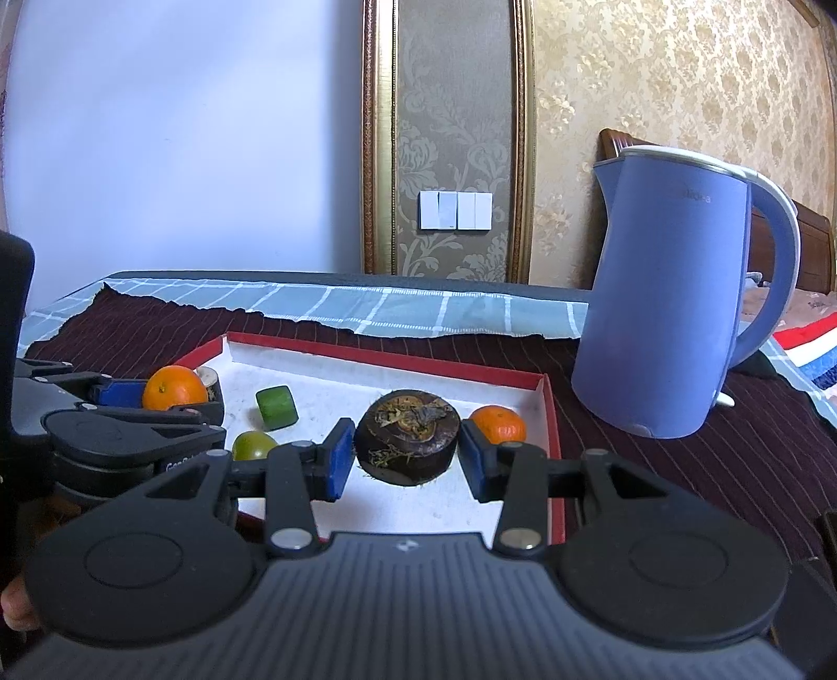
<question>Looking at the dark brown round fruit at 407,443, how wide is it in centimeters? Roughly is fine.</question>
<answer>4 centimetres</answer>
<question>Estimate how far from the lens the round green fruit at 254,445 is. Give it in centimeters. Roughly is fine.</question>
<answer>23 centimetres</answer>
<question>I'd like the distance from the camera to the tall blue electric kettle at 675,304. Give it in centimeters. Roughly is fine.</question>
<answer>25 centimetres</answer>
